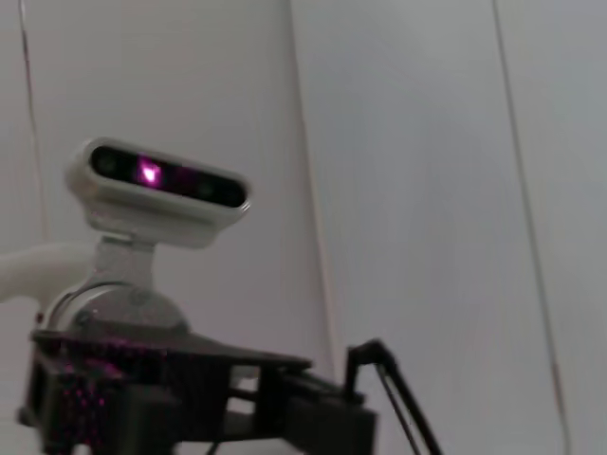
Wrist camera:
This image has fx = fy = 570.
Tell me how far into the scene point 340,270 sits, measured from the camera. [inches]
30.6
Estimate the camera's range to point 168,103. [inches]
28.6
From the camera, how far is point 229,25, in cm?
76.9
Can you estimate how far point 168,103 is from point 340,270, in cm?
31.0
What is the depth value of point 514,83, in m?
0.564
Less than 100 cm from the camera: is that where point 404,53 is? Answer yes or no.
yes
